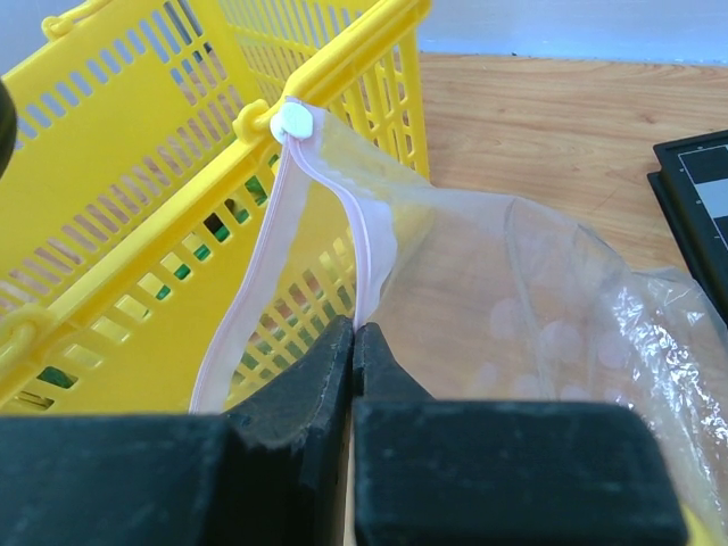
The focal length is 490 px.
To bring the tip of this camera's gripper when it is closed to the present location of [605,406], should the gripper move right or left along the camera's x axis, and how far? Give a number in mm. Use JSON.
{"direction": "right", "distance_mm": 20}

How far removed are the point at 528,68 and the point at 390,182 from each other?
0.477m

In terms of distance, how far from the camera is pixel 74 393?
249mm

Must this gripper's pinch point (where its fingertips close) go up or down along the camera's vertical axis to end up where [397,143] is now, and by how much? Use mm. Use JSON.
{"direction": "up", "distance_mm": 111}

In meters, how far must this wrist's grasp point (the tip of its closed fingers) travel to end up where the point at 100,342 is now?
0.159

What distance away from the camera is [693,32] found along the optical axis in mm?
500

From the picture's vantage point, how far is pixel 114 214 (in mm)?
502

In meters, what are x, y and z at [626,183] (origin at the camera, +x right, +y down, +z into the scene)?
(0.245, -0.083, 0.446)

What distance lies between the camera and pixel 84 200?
475mm

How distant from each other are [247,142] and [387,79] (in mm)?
109

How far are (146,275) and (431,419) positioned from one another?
10.10 inches

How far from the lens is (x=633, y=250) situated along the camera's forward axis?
1.340 feet

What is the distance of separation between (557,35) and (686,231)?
1.027 feet

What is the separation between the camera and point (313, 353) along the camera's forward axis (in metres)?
0.114

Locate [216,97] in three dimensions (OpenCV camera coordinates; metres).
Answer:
(-0.160, -0.191, 0.531)

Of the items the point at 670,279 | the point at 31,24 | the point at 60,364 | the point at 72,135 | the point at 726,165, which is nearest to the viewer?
the point at 60,364

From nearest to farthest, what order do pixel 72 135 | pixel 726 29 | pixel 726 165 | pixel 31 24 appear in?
pixel 726 165
pixel 72 135
pixel 726 29
pixel 31 24

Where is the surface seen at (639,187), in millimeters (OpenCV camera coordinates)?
(254, -79, 440)

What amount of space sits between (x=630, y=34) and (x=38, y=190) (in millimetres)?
629

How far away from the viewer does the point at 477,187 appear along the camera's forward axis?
49.8 cm

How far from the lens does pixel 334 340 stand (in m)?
0.123

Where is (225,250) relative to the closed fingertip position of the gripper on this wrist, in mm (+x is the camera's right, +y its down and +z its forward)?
(-73, -29, 120)

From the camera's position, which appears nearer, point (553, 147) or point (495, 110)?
point (553, 147)

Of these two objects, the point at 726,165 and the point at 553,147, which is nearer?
the point at 726,165

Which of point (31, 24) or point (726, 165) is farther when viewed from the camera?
point (31, 24)

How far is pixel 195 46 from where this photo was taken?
49.8 cm

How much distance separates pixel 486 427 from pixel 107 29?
524 mm
